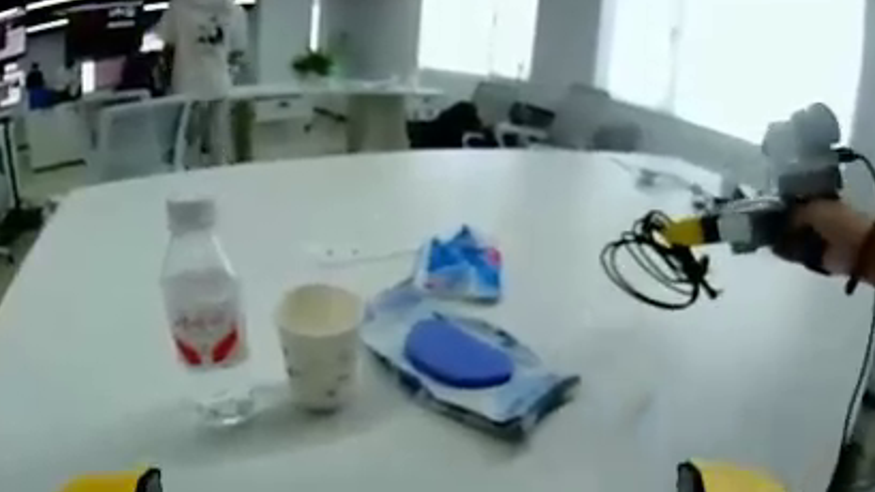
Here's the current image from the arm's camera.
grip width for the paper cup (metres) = 0.05
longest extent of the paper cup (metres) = 0.10
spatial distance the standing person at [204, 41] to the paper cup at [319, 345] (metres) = 2.52
